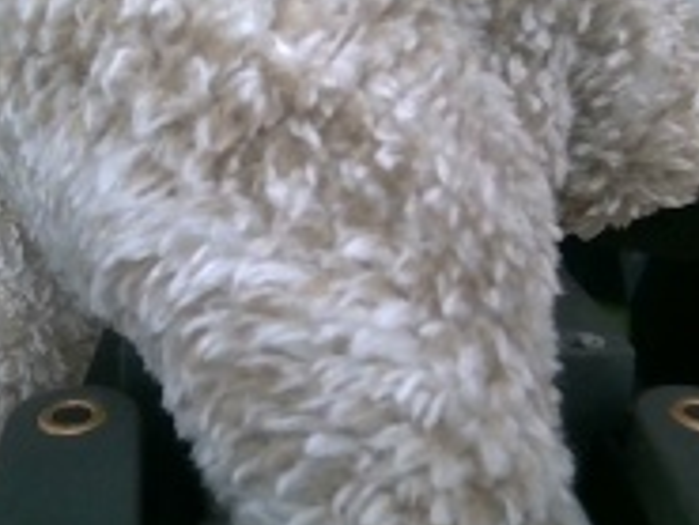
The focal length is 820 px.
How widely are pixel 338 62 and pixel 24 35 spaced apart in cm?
2.9

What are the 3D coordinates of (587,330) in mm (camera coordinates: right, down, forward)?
(23, 7, 84)

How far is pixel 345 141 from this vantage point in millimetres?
72

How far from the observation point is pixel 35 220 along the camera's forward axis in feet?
0.256

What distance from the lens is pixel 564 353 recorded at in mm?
81

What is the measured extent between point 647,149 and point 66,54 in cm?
5.8

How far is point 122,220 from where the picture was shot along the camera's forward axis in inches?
2.84

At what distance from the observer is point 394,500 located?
66mm

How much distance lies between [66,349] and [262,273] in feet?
0.139

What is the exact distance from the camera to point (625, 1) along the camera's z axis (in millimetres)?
80

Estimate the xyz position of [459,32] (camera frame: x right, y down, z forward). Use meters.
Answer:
(0.010, -0.022, 0.078)

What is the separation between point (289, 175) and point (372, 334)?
0.61 inches

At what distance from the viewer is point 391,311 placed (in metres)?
0.070

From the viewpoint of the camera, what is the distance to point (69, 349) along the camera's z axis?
100mm

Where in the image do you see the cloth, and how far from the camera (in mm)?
(307, 168), 72 mm
